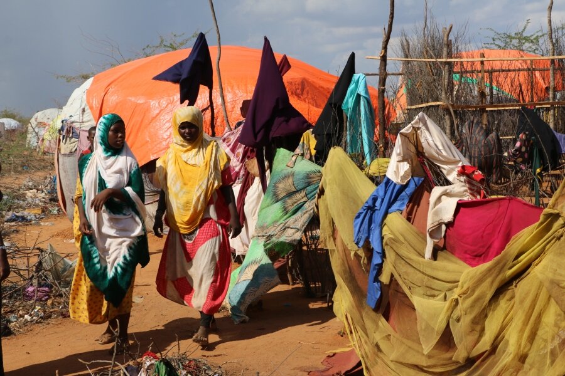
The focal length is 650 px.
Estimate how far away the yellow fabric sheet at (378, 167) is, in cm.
482.8
